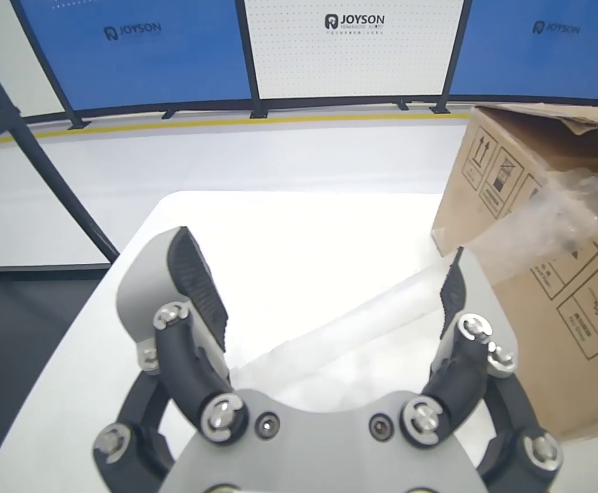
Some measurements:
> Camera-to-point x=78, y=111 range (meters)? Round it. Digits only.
2.1
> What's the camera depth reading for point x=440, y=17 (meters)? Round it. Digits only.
1.6
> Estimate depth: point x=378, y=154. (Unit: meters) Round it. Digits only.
1.6
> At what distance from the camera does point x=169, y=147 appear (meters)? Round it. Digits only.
1.8
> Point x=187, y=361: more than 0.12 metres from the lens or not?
No
